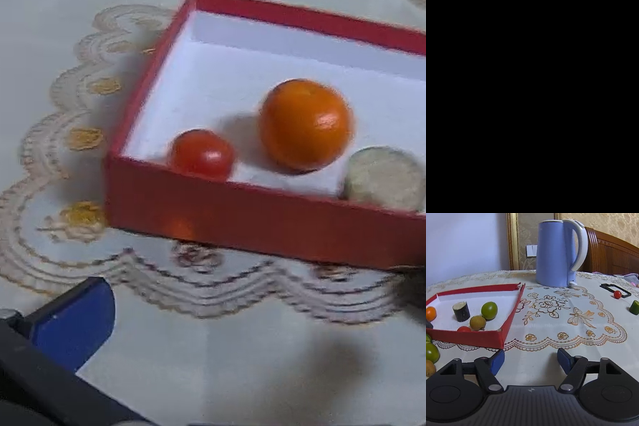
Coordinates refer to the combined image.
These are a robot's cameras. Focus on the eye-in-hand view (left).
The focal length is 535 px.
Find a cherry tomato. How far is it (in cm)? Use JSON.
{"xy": [203, 153], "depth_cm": 20.5}
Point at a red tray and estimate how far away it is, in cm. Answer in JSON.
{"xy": [306, 227], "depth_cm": 18.6}
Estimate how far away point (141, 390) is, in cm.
14.1
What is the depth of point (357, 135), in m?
0.282
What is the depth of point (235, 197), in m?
0.179
